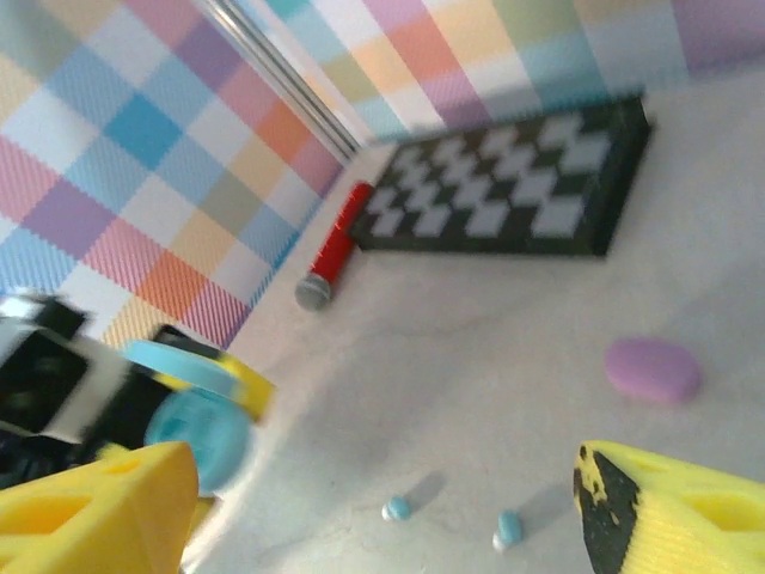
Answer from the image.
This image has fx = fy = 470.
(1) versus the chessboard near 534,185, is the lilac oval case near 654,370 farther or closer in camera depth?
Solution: Closer.
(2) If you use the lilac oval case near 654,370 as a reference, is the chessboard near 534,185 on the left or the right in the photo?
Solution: Left.
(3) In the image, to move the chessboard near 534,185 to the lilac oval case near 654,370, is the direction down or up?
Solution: Down.
